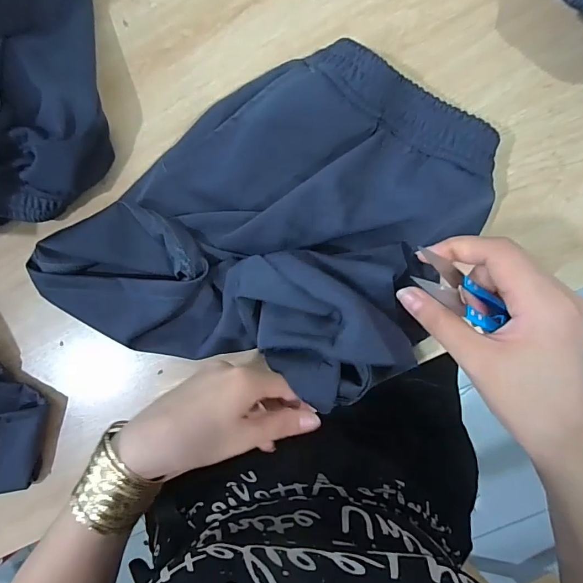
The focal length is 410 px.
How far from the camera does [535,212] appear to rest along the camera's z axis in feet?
1.275

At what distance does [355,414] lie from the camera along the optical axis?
409 mm

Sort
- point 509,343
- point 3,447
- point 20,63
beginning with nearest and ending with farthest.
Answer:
point 509,343, point 20,63, point 3,447

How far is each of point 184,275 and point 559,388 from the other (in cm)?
27.3

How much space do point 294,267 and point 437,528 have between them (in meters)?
0.289

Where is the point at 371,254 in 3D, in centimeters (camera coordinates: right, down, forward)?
(6.3, -2.9, 35.5)

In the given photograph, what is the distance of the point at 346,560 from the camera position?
0.725ft

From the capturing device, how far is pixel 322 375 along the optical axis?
305 millimetres

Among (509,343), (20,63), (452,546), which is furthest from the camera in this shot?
(452,546)

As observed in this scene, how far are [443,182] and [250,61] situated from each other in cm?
20.7

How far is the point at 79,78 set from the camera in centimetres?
35.4

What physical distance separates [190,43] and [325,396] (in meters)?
0.341

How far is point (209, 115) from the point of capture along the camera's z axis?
37.6 cm

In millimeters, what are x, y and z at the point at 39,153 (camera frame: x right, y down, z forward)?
(-218, -117, 342)

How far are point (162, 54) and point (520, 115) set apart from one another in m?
0.323

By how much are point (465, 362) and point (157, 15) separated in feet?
1.319

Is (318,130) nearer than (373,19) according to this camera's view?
Yes

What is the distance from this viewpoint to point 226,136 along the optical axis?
0.368 meters

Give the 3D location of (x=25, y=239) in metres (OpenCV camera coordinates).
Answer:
(-0.269, -0.052, 0.391)

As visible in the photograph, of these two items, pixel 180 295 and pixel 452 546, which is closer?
pixel 180 295

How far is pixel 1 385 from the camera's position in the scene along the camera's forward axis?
0.368 metres

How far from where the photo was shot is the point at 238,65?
1.298 feet

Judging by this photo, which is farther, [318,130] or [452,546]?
[452,546]
